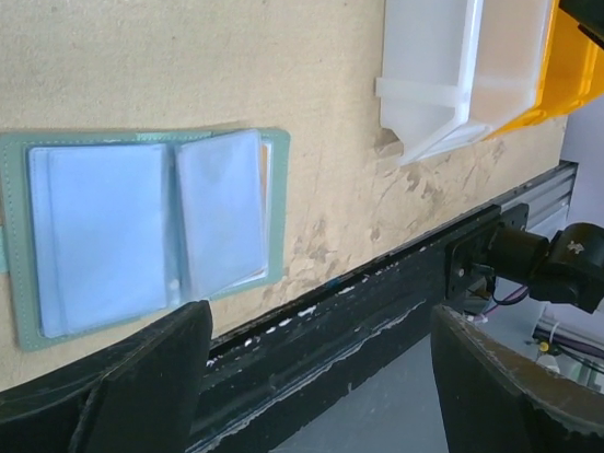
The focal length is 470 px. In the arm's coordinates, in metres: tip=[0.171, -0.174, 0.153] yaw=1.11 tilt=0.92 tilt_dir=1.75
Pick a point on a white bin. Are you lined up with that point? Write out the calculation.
White bin: pixel (467, 14)
Going straight down, the gripper lands at: (125, 216)
Gap right in the picture ≈ 0.196 m
Gap up in the picture ≈ 0.104 m
Picture right, in the arm's axes = (cos(yaw), sin(yaw)) = (cos(1.11), sin(1.11)) = (0.445, 0.896)
Picture up, in the arm's axes = (-sin(yaw), cos(yaw)) = (-0.896, 0.445)
Move = gap right · picture right + gap up · picture up = 0.196 · (0.445, 0.896) + 0.104 · (-0.896, 0.445) = (-0.006, 0.222) m
Goal = tip + move = (0.171, -0.174) + (-0.006, 0.222) = (0.165, 0.048) m
Length of the move = √((-0.006)² + 0.222²) = 0.222 m
Lined up (within 0.02 m)? 0.222 ≥ 0.02, so no
